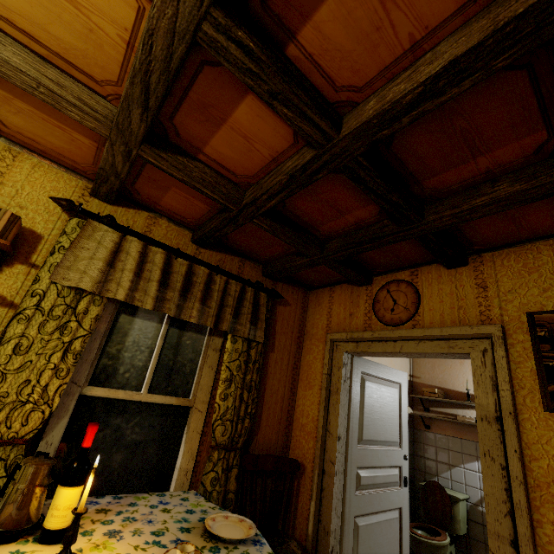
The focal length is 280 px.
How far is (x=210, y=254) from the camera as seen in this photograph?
8.94 ft

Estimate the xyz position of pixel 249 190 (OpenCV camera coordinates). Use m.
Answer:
(-0.19, -0.60, 1.94)

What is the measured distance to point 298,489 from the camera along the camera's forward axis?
2.63 meters

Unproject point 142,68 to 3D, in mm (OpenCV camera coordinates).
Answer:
(-568, -879, 1169)

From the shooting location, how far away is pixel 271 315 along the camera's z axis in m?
3.06

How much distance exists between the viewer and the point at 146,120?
4.63 ft

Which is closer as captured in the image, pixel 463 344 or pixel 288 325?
pixel 463 344

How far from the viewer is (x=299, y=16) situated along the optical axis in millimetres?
1020

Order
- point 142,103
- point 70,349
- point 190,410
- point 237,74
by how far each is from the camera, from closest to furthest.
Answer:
1. point 237,74
2. point 142,103
3. point 70,349
4. point 190,410

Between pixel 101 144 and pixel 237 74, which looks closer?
pixel 237 74

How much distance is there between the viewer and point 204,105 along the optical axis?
4.64 ft

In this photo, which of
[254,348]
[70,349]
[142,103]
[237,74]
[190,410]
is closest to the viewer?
[237,74]

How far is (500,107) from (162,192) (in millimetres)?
2105

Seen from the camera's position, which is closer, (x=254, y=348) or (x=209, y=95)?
(x=209, y=95)

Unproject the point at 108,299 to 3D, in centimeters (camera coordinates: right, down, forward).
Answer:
(-126, 17, 208)

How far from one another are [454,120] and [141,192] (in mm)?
2121

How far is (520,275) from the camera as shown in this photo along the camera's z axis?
1.92 m

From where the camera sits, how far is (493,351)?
1.87 m

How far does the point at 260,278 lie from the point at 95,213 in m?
1.63

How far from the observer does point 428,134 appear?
1.36 m

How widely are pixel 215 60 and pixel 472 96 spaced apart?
1112 millimetres

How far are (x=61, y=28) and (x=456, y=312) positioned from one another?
284 cm

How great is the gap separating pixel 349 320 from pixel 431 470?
308 cm
